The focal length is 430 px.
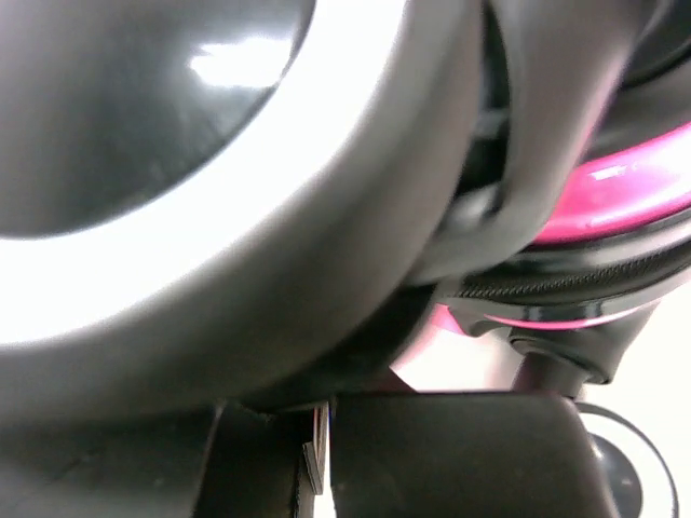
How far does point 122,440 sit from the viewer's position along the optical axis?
0.032 m

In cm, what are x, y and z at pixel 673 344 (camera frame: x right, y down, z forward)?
(15.1, 3.8, 19.5)

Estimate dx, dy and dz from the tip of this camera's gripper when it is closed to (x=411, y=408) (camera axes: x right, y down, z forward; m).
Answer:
(0.010, -0.008, -0.116)

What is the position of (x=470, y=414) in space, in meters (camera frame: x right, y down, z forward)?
(0.009, 0.012, 0.033)

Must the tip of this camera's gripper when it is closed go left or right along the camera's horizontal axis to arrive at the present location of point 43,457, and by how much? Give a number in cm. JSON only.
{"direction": "left", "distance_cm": 1.7}

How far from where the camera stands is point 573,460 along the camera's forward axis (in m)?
0.030

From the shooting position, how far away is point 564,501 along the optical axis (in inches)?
1.13

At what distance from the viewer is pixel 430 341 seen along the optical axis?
247 millimetres

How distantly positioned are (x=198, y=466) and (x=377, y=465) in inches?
0.51

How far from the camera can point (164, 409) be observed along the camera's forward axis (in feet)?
0.108

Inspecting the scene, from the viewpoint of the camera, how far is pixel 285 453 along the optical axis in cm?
5.0

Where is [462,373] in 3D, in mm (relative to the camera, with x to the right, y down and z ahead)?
(63, 61, 233)

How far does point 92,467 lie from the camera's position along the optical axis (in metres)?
0.031

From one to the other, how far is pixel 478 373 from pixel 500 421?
0.694 feet

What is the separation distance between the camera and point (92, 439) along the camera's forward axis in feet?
0.105

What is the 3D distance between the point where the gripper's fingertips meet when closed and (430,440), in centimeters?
11.8

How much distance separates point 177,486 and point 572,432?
0.096 ft

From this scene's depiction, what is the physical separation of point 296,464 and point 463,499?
0.031 metres

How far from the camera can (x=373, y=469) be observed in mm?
30
